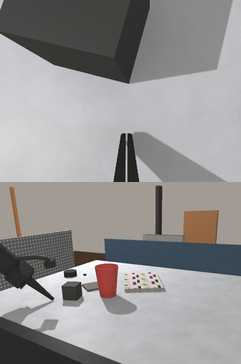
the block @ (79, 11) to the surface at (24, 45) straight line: 0.037m.
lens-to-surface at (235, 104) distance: 0.114m.
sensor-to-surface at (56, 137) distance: 0.127m.
